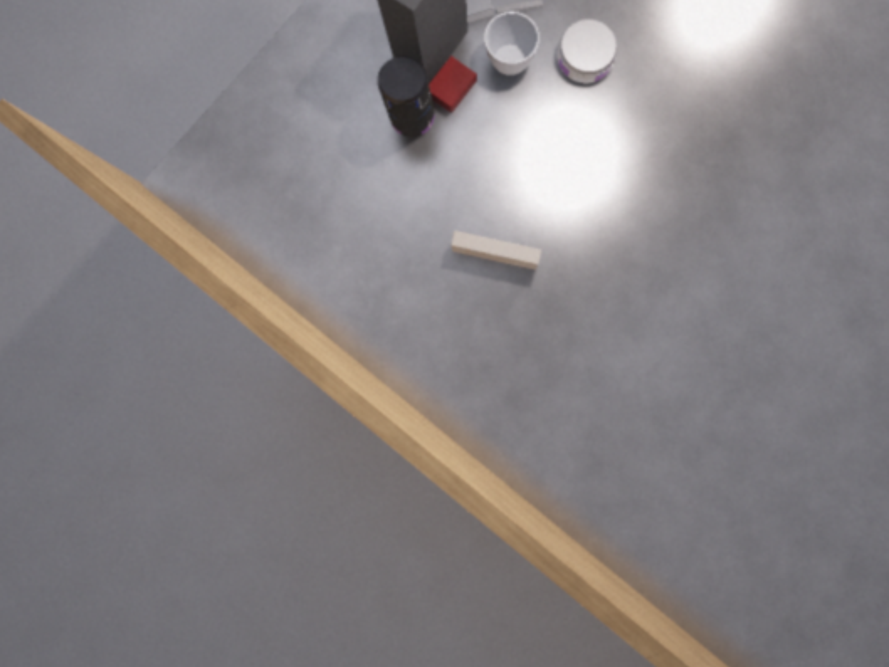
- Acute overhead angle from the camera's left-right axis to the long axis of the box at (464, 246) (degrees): 13
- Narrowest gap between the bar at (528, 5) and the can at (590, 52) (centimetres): 5.9
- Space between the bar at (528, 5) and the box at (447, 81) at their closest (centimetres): 10.2
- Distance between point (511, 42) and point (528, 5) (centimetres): 6.3
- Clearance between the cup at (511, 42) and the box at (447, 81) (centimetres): 2.6
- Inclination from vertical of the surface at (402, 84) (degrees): 90
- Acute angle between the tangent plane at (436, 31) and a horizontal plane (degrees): 90
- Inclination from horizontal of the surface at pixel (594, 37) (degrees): 0
